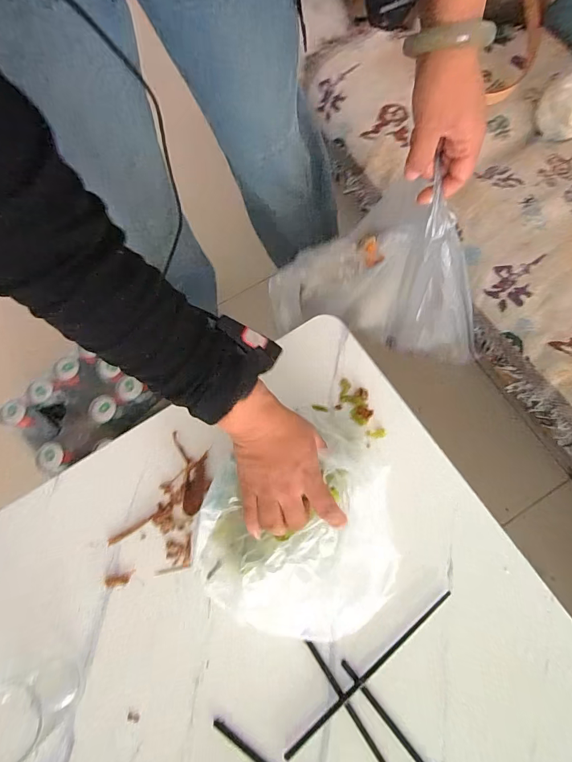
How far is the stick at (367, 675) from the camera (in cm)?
41.9
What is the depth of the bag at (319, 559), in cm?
42.1
